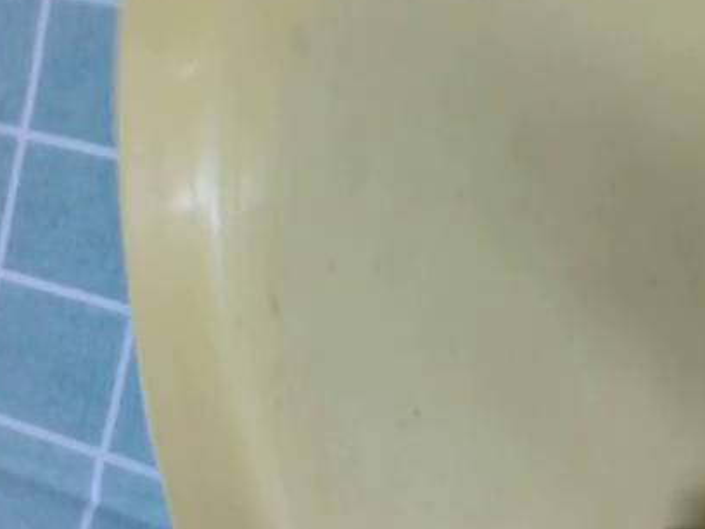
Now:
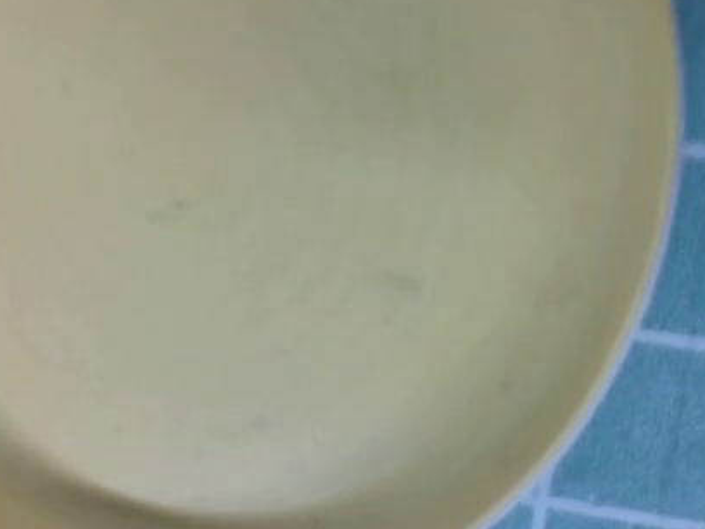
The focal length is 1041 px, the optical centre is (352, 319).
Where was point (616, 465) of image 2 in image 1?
out of view
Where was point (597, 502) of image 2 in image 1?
out of view
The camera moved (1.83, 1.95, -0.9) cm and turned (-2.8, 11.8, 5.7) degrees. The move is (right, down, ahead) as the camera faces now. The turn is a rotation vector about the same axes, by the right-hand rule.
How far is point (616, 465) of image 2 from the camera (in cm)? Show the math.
Same point in image 1: out of view, so can't triangulate
Depth by eye ≈ 25.0 cm
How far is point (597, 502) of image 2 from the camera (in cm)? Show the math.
Same point in image 1: out of view, so can't triangulate
Depth by eye ≈ 25.2 cm
